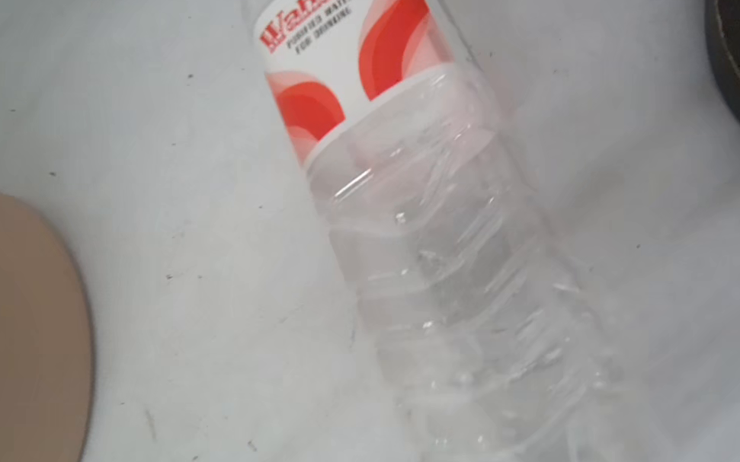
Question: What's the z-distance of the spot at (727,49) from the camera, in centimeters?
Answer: I'd estimate 14.2 centimeters.

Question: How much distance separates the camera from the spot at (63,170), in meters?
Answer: The camera is 0.276 meters from the spot at (63,170).

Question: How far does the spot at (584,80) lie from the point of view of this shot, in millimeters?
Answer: The camera is 175 millimeters from the spot at (584,80).

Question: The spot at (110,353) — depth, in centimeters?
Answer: I'd say 24.3 centimeters.

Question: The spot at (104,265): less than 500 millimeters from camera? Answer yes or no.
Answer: Yes

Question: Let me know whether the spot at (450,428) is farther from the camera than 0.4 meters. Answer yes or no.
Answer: No

